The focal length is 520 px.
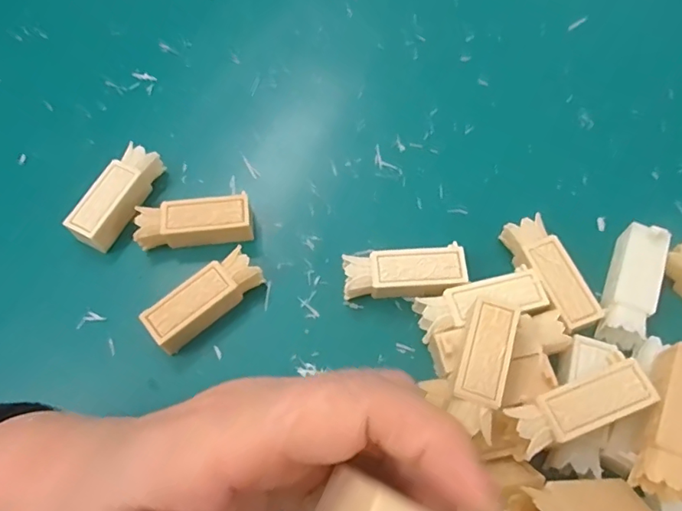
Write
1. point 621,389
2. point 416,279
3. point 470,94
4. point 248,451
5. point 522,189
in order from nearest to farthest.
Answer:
point 248,451
point 621,389
point 416,279
point 522,189
point 470,94

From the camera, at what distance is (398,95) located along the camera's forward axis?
13.00 inches

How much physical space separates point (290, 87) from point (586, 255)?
0.669 ft

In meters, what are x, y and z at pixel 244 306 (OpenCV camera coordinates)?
(-0.051, 0.027, 0.274)

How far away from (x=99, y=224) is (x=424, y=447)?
22.2cm

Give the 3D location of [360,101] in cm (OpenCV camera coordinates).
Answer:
(1.2, -9.7, 32.7)

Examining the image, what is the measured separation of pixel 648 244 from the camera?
0.27 meters

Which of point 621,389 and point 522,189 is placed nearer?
point 621,389

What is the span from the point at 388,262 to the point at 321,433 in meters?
0.15

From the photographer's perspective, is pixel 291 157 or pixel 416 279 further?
pixel 291 157

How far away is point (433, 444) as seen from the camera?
0.12m

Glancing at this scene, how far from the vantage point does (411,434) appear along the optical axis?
120 mm

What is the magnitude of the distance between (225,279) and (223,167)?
3.30 inches

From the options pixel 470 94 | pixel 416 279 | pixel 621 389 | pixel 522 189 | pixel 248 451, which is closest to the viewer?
pixel 248 451

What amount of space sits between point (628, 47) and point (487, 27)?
0.295 ft

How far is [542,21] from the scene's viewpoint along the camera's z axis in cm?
35.4

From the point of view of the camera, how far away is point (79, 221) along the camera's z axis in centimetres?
27.4

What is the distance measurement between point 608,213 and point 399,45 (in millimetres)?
170

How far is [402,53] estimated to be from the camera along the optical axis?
1.136 feet

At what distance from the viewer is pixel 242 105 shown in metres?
0.33

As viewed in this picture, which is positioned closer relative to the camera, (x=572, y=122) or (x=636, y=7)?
(x=572, y=122)

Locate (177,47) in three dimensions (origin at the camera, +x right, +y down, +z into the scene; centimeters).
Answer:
(-11.1, -14.2, 35.3)

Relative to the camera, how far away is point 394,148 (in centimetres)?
31.4
